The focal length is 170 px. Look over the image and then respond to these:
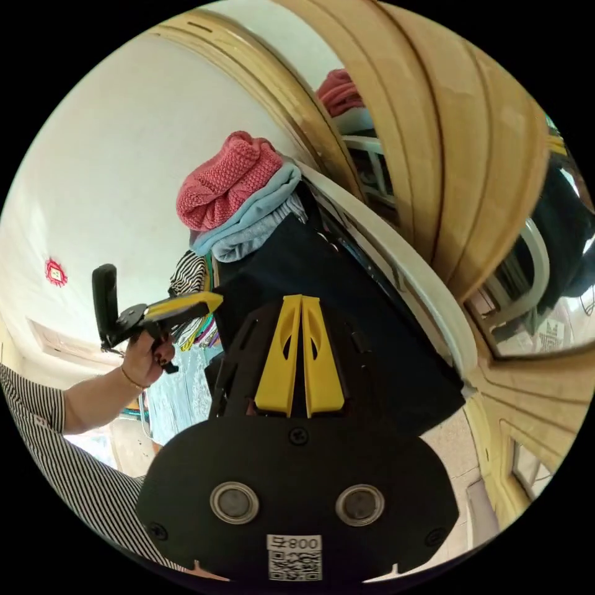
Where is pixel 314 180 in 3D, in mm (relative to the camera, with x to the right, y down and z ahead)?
(29, -254, 312)

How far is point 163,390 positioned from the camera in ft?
2.91

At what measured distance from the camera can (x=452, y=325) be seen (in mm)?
138

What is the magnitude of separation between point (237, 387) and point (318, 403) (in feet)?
0.11

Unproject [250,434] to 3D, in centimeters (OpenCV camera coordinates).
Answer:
(-1.6, 4.1, 4.4)

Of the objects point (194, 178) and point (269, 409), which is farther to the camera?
point (194, 178)

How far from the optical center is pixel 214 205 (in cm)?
30.6

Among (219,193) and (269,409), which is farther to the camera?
(219,193)

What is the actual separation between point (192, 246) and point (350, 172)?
1.309 feet

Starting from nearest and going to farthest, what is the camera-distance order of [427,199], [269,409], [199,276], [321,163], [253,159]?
[269,409]
[427,199]
[253,159]
[321,163]
[199,276]

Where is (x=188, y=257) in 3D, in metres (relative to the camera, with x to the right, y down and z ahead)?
(-0.446, -0.178, 0.596)

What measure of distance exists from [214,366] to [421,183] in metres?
0.65

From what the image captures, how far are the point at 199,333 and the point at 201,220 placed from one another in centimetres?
43.0

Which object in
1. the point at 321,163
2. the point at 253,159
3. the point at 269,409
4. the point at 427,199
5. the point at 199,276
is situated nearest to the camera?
the point at 269,409

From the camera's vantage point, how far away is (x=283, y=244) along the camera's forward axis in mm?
245

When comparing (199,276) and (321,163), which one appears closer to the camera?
(321,163)

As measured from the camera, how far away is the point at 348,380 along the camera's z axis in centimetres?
6.7

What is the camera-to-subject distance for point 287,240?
24.3 centimetres

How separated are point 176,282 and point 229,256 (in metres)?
0.42

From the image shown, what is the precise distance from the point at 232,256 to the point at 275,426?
40.4 cm

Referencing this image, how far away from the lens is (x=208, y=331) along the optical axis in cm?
59.2

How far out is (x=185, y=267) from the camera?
0.60 meters

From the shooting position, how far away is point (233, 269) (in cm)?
39.7
